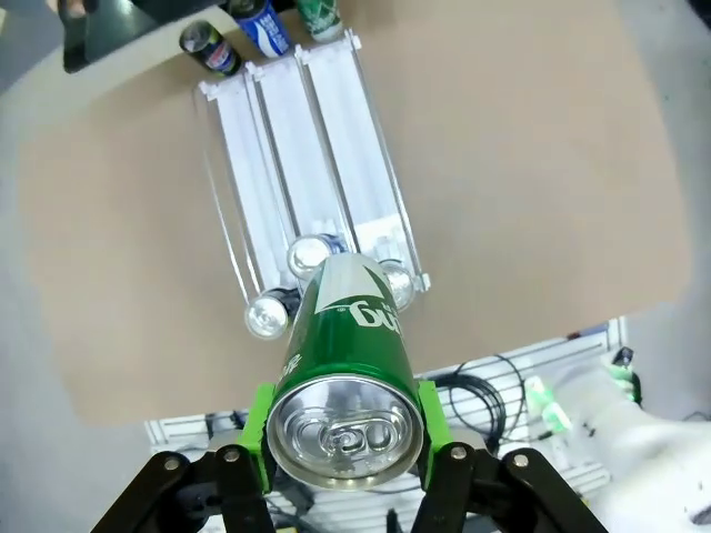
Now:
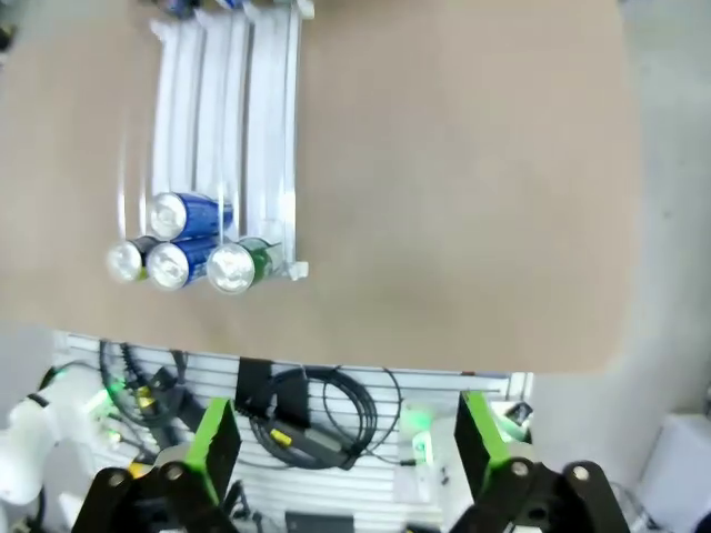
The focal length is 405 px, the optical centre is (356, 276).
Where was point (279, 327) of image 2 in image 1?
[415, 341]
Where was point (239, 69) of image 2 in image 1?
[308, 109]
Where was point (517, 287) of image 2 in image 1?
[606, 240]
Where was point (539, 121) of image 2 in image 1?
[580, 95]
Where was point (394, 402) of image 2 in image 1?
[517, 386]
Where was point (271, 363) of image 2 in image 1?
hidden
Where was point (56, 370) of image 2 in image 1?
hidden
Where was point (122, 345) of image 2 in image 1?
[232, 417]
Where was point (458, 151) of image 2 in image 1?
[528, 138]
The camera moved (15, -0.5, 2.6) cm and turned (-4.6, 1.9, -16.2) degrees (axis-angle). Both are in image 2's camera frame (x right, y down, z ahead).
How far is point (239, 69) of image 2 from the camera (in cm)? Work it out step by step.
In image 1: (308, 109)
Lens distortion: too large to triangulate
Depth ~ 48.9 cm
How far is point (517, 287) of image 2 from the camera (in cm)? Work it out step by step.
In image 1: (606, 240)
Lens distortion: too large to triangulate
Depth ~ 50.8 cm
